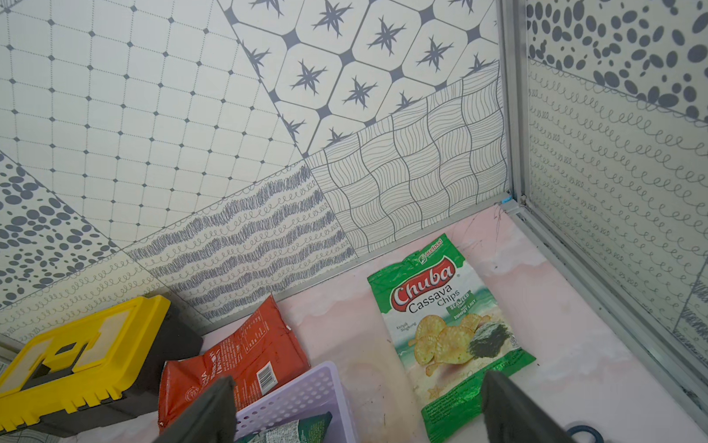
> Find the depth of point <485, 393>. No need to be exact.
Approximately 9cm.
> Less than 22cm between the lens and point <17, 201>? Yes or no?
No
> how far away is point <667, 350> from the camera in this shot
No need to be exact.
Estimated at 40cm.
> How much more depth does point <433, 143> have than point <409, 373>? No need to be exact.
Depth difference is 12cm.
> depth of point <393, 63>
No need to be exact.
49cm, roughly.
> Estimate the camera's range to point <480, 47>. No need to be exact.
50cm.
